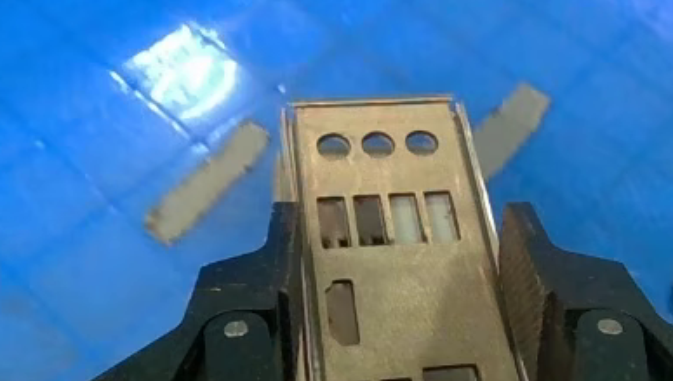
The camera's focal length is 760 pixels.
> I'd like to know the distance between the spot at <668, 110> and the spot at <579, 187>. [cm] A rough figure will do.
A string stretched from the spot at <668, 110> to the spot at <579, 187> would measure 5 cm.
> Estimate how far from the lens the spot at <475, 333> is. [cm] A rough figure will do.
In this image, the depth of the spot at <475, 333> is roughly 16 cm.
> So how far is the spot at <475, 333> from the spot at <193, 369>, in cm? A rough figure will do.
From the spot at <475, 333> to the spot at <193, 369> it is 6 cm.
> Check: the spot at <668, 110> nearer than 50 cm to camera? Answer yes or no.
yes
> depth of the spot at <579, 187>
[cm] A rough figure will do.
The spot at <579, 187> is at a depth of 22 cm.
> Which is at a greater distance from the camera, the spot at <193, 369> or the spot at <287, 49>?
Of the spot at <193, 369> and the spot at <287, 49>, the more distant from the viewpoint is the spot at <287, 49>.
> Ranking the spot at <56, 373> and the spot at <491, 108> by distance from the camera, which comes out farther?
Of the pair the spot at <56, 373> and the spot at <491, 108>, the one farther out is the spot at <491, 108>.
> Calculate the distance from the spot at <287, 49> to the spot at <56, 373>. [cm] A rough figure will do.
distance from the spot at <287, 49> to the spot at <56, 373> is roughly 12 cm
